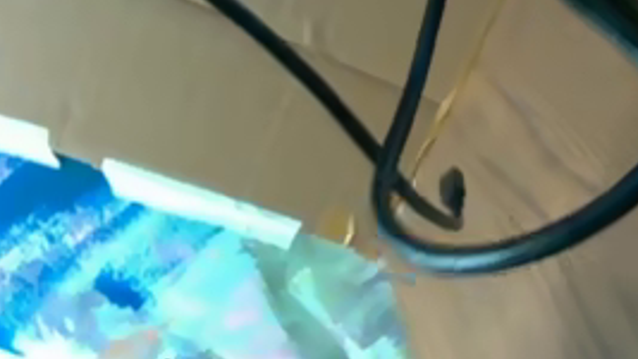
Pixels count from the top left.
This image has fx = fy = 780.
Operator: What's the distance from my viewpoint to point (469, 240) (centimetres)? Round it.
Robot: About 73 centimeters.
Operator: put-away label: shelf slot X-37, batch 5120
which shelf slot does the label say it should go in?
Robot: it should go in shelf slot X-37.
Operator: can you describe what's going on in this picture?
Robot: it's a blurry close-up of a brown surface with dark, curving cable-like lines crossing over it. in the lower left there's a colourful sheet in blues, greens and white, with pale strips along its top edge.
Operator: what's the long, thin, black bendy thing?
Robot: a black cable or tube
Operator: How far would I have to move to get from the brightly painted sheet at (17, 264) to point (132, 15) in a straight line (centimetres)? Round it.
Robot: About 32 centimeters.
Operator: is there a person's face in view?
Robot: no, there isn't
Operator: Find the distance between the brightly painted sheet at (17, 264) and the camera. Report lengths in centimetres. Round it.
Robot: About 98 centimeters.
